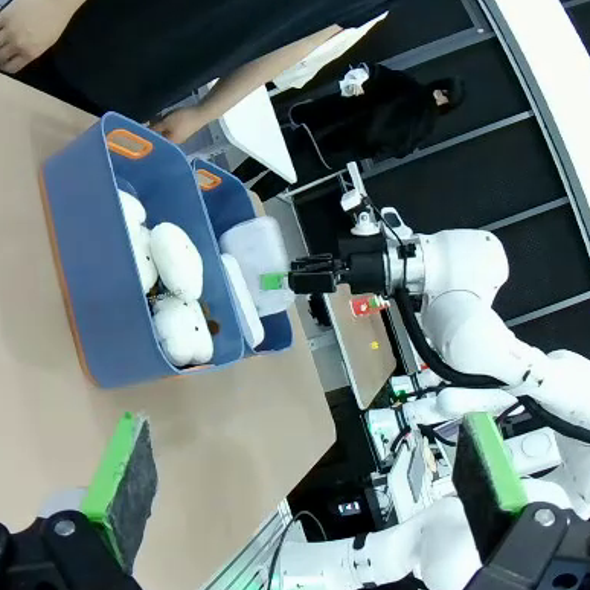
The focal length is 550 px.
### Estimate the camera-relative 3D coordinates of the plush toy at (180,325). Units: centimeters. Axes: x forward, y left, z up.
[62.2, 11.6, -5.9]

### in camera coordinates (x forward, y left, z up), what is the position of the fluffy white plush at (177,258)? use centimeters.
[60.5, 11.6, 1.7]

